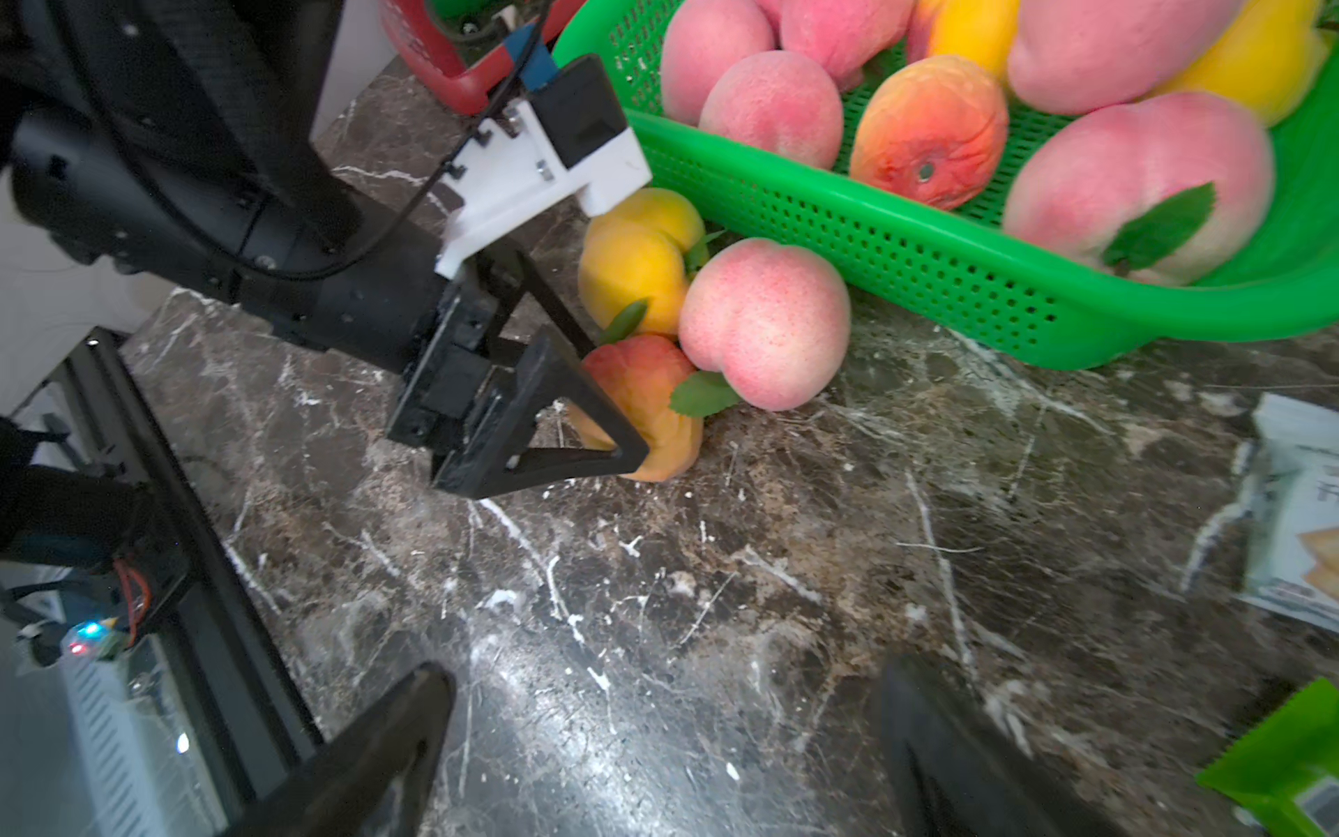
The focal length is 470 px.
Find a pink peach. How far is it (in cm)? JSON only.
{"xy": [764, 321], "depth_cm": 20.4}
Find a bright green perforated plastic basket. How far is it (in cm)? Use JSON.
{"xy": [1053, 312], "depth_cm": 18.6}
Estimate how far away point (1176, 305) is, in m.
0.140
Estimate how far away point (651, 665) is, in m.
0.236
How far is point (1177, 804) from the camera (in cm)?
16.8
